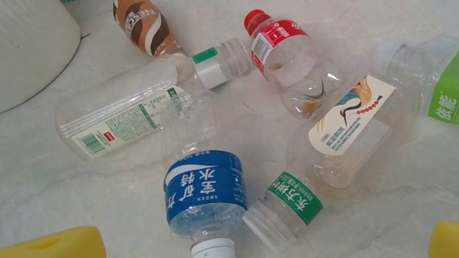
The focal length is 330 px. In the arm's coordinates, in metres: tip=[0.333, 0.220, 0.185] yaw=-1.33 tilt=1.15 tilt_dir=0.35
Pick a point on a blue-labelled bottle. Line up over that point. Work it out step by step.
Blue-labelled bottle: pixel (204, 192)
Going straight down, the gripper lands: below the picture
Gap right in the picture ≈ -0.072 m
Gap up in the picture ≈ 0.074 m
Picture right, in the arm's axes = (cos(yaw), sin(yaw)) = (cos(-1.33), sin(-1.33)) = (0.238, -0.971)
Picture up, in the arm's axes = (-sin(yaw), cos(yaw)) = (0.971, 0.238)
Move = gap right · picture right + gap up · picture up = -0.072 · (0.238, -0.971) + 0.074 · (0.971, 0.238) = (0.055, 0.088) m
Goal = tip + move = (0.333, 0.220) + (0.055, 0.088) = (0.388, 0.308) m
Distance to move = √(0.055² + 0.088²) = 0.104 m
Lined up before the move (within 0.02 m)? 0.104 ≥ 0.02, so no
